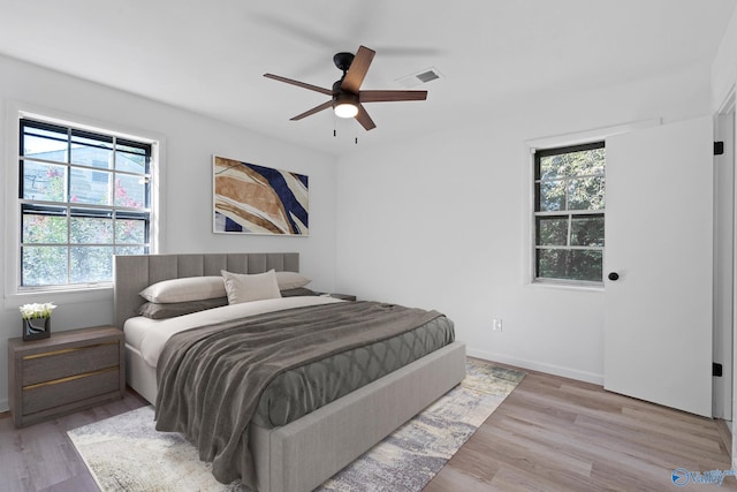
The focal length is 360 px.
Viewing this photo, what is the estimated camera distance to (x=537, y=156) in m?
3.67

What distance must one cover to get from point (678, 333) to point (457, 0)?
9.13ft

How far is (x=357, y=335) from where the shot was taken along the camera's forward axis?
7.78 ft

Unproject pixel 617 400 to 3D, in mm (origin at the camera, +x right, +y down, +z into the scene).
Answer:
(1970, 1219, 2840)

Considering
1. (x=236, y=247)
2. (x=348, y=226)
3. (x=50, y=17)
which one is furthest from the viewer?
(x=348, y=226)

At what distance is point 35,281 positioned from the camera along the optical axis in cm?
283

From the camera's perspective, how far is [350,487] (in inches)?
70.4

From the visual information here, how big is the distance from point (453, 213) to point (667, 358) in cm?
224

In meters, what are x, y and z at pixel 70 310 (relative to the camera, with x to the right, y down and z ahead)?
(-2.41, 0.52, 2.91)

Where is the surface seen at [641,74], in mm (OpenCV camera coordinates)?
(2159, -1355, 2838)

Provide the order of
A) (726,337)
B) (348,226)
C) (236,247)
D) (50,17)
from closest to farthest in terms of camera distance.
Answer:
(50,17), (726,337), (236,247), (348,226)

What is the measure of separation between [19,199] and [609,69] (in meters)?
4.60

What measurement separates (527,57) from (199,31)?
223 cm

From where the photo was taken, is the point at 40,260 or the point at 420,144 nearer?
the point at 40,260

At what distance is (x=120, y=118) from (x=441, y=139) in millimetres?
3200

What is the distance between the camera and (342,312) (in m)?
3.08

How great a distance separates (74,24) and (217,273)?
230 cm

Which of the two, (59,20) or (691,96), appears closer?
(59,20)

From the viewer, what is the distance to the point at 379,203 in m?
4.80

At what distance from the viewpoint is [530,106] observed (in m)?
3.49

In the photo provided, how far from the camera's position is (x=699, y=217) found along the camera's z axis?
8.48ft

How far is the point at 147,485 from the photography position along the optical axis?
1.78 m

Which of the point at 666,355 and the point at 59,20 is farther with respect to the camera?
the point at 666,355
